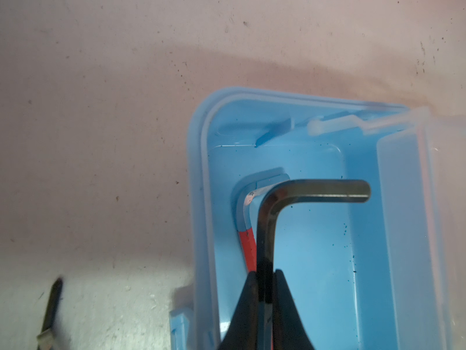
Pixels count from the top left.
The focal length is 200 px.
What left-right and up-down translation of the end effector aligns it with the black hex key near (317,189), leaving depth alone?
I'd say 2.3 centimeters right and 4.6 centimeters up.
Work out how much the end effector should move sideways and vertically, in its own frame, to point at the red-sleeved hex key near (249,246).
Move the gripper 0.8 centimeters left and 2.4 centimeters down.
